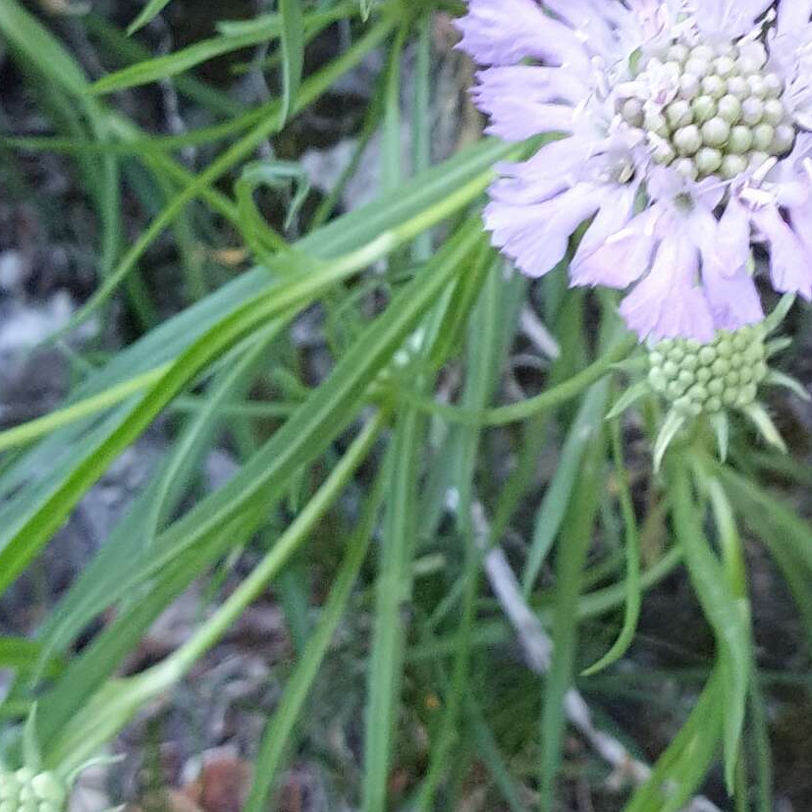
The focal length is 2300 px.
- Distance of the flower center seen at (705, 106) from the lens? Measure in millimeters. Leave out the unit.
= 192
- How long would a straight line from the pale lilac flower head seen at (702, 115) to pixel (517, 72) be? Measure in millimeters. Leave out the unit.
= 16
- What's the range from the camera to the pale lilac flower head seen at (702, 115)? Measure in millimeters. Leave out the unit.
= 192
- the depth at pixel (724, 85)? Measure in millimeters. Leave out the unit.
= 193
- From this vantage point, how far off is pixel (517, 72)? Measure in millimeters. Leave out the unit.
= 192
